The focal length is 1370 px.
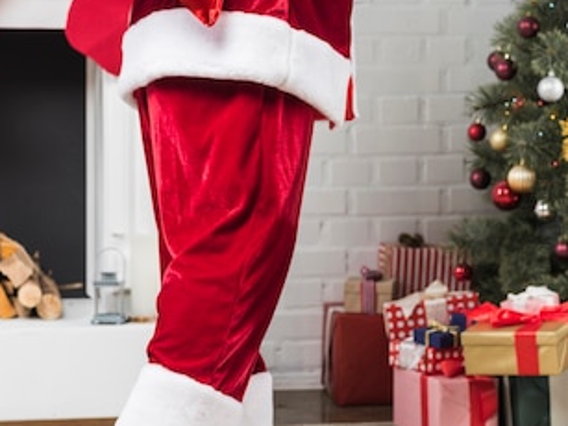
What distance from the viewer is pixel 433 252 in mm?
3678

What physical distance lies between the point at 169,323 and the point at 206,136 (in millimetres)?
294

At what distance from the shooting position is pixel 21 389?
3168 mm

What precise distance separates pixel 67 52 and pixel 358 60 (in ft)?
2.67

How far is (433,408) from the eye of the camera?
10.0ft

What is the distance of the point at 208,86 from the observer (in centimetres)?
214

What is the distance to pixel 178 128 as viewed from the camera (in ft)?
7.08

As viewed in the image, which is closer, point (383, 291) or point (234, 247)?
point (234, 247)

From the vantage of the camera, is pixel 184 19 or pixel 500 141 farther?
pixel 500 141

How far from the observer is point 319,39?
223 cm

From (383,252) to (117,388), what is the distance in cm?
91

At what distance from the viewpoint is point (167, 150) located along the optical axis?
7.14 feet

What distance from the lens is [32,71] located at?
368cm

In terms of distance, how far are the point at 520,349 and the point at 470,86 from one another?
124cm

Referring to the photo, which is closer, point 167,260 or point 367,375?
point 167,260

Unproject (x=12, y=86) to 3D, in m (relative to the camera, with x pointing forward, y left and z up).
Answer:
(3.68, 0.72, 0.34)

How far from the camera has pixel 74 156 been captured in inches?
145

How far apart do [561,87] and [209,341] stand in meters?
1.46

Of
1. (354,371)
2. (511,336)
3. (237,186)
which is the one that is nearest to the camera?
(237,186)

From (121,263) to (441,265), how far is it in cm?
86

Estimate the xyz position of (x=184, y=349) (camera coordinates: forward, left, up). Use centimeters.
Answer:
(212, 15, -21)

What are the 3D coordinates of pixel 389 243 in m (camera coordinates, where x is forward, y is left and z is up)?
(3.89, -0.30, -0.09)

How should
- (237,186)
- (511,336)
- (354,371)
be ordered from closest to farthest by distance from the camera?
1. (237,186)
2. (511,336)
3. (354,371)
